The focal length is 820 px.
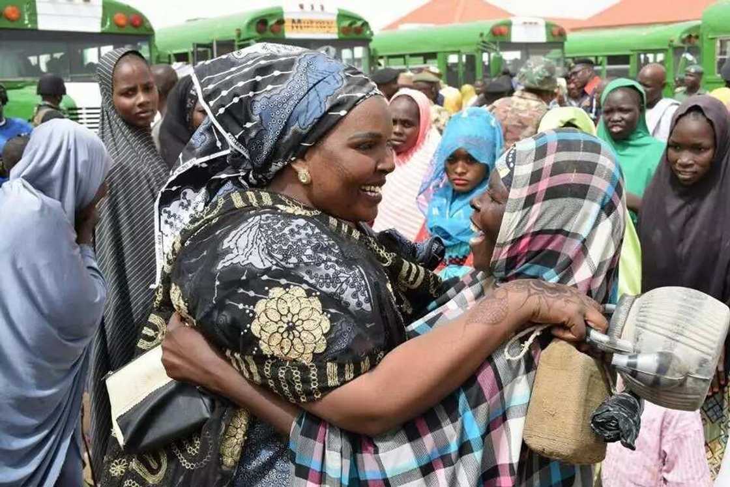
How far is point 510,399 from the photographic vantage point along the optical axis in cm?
151

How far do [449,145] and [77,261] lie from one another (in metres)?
1.84

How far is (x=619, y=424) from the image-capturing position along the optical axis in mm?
1365

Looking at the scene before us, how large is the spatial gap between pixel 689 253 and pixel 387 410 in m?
2.60

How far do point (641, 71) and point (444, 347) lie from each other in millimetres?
7819

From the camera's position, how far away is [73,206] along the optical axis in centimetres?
279

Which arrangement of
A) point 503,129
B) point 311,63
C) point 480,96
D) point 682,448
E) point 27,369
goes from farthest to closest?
point 480,96 → point 503,129 → point 682,448 → point 27,369 → point 311,63

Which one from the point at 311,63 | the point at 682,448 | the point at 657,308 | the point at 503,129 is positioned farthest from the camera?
the point at 503,129

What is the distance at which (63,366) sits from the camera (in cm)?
277

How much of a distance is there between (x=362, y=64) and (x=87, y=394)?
29.8 feet

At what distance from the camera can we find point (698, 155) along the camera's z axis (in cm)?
369

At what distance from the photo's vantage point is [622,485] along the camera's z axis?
3371 millimetres

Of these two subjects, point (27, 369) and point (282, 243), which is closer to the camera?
point (282, 243)

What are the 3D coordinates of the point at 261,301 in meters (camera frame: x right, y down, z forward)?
(-0.18, 0.10, 1.43)

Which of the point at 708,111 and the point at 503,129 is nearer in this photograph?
the point at 708,111

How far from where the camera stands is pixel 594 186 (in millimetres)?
1559

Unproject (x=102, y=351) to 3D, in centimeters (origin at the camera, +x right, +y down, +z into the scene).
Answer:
(-100, 41, 310)

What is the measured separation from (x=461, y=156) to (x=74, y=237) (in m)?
1.81

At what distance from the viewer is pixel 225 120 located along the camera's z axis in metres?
1.65

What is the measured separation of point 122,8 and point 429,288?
1021 cm

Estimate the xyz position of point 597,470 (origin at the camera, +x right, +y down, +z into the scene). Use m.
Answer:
(0.90, 0.88, 3.16)

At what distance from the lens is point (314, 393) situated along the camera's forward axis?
1.43m
